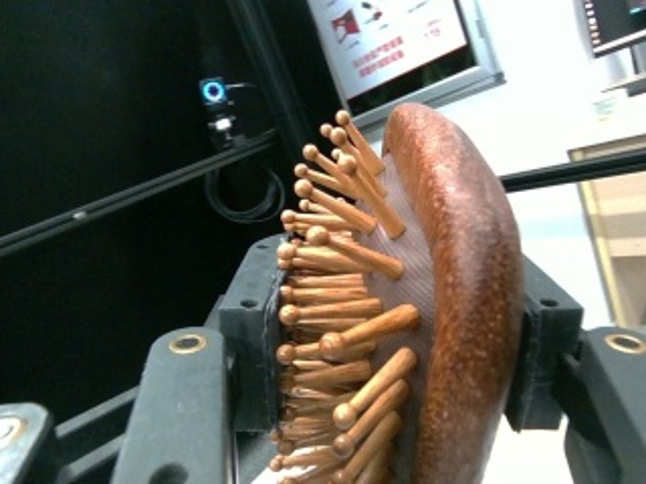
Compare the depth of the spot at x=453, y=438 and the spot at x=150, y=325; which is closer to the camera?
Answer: the spot at x=453, y=438
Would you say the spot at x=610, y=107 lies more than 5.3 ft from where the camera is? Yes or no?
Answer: no
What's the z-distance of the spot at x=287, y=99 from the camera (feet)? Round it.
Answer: 5 ft
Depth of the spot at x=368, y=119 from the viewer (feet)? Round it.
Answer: 5 ft
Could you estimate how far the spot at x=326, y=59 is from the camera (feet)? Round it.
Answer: 5 ft
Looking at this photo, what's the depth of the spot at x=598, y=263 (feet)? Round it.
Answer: 4 ft
